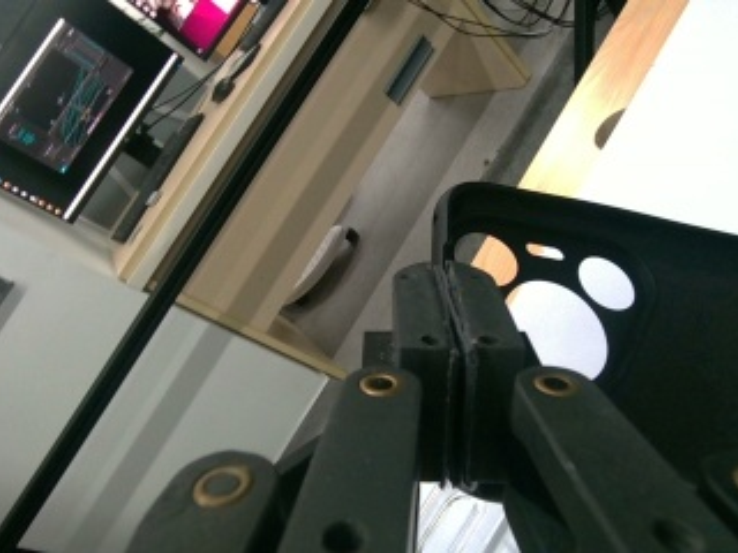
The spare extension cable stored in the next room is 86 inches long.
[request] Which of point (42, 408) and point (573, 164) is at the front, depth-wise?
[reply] Point (573, 164)
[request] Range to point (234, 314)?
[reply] About 4.6 ft
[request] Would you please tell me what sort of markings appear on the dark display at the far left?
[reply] Coloured, graph-like lines
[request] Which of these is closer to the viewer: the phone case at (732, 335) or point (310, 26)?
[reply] The phone case at (732, 335)
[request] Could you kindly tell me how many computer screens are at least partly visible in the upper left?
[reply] There are two computer screens partly visible.
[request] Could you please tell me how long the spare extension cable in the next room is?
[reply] The spare extension cable is 86 inches long.
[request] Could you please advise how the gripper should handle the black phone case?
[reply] Hold it gently by its rim so that it doesn't bend or get scratched.
